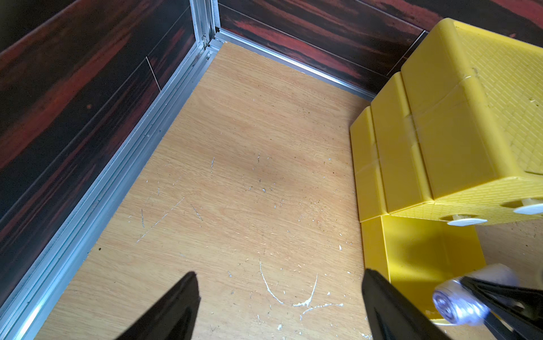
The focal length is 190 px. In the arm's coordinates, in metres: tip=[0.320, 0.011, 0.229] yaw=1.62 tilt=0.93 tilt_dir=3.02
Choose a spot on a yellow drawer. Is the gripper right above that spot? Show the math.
Yellow drawer: pixel (472, 73)
Where the gripper would land: (245, 271)
Error right in the picture ~ 0.211 m
Error up in the picture ~ 0.181 m
Picture right, in the arm's axes = (cos(yaw), sin(yaw)) = (cos(1.62), sin(1.62)) = (-0.049, 0.999)
Picture up, in the arm's axes = (-sin(yaw), cos(yaw)) = (-0.999, -0.049)
Move = error right * picture right + error up * picture up = 0.211 * (-0.049, 0.999) + 0.181 * (-0.999, -0.049) = (-0.191, 0.202) m
New position = tip + move = (0.320, 0.011) + (-0.191, 0.202) = (0.129, 0.213) m
Distance to move = sqrt((-0.191)**2 + 0.202**2) = 0.278 m
Lined up (within 0.02 m)? 0.278 >= 0.02, so no
